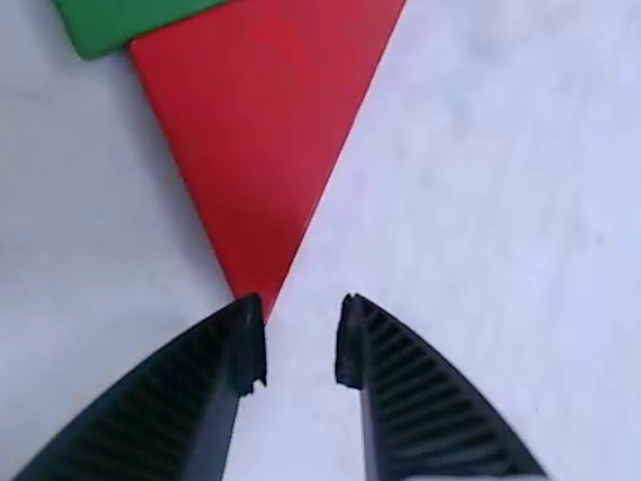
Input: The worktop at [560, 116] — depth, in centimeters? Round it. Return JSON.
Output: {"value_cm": 14}
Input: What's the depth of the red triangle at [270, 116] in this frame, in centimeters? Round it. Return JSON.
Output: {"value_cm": 13}
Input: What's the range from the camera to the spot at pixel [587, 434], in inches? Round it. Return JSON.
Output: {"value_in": 6}
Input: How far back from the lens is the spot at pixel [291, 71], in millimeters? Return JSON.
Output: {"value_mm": 127}
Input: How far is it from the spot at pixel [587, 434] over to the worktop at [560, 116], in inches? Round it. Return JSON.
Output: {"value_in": 3}
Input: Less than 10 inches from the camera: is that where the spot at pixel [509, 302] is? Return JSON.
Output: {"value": true}
